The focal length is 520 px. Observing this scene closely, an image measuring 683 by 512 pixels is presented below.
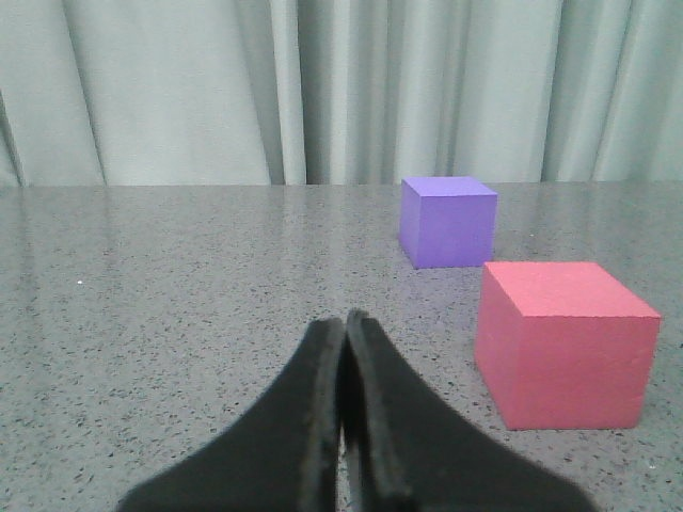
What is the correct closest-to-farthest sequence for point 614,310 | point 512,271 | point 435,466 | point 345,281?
point 435,466, point 614,310, point 512,271, point 345,281

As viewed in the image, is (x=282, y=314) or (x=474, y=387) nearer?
(x=474, y=387)

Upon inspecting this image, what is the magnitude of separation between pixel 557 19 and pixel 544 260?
1.104 feet

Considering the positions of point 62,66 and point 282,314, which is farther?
point 62,66

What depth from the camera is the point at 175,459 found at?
0.220m

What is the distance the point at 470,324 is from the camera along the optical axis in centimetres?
33.0

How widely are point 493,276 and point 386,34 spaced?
45.9 centimetres

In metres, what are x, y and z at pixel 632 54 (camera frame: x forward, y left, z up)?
(0.643, -0.353, 0.216)

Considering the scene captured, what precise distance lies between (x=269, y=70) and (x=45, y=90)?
0.249 m

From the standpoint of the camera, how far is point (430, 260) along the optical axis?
0.411 m

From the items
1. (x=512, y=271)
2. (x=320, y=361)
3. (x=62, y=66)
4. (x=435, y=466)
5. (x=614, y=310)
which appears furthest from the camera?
(x=62, y=66)

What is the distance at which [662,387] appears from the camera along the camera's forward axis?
272mm

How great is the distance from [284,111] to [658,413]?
49.2 cm

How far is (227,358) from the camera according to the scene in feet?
0.955

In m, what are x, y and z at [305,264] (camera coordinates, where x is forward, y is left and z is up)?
(0.418, 0.029, -0.025)

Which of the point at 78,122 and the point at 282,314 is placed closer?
the point at 282,314

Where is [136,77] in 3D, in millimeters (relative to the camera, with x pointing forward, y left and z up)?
(600, 235, 176)

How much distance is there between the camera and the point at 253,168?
64.6 cm

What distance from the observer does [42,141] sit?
23.97 inches

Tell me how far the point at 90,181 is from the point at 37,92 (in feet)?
0.367

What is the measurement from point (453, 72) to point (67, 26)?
45.0 centimetres

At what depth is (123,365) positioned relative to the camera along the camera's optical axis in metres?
0.284

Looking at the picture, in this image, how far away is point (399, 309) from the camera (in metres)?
0.347
